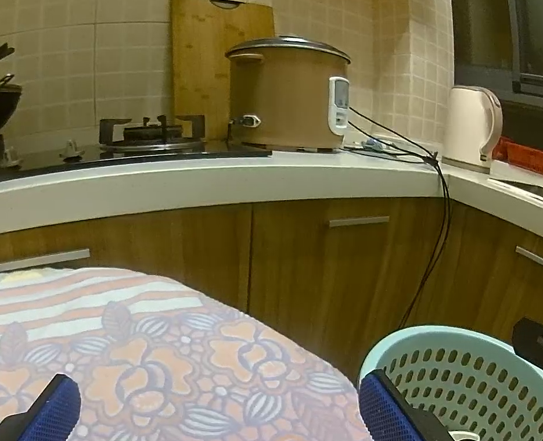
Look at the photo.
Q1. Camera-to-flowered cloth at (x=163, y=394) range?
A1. about 213 millimeters

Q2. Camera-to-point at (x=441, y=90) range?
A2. about 1183 millimeters

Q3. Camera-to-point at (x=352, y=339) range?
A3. about 706 millimeters

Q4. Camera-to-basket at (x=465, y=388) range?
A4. about 407 millimeters

